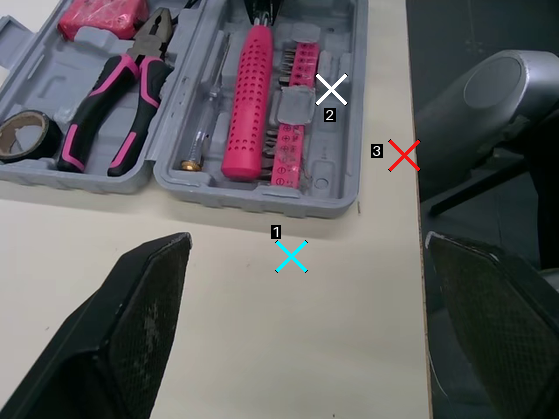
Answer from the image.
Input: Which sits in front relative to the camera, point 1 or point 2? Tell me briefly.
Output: Between point 1 and point 2, the one closer to the camera is point 1.
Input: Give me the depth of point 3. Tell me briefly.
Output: Along the camera's viewing axis, point 3 is 228 mm out.
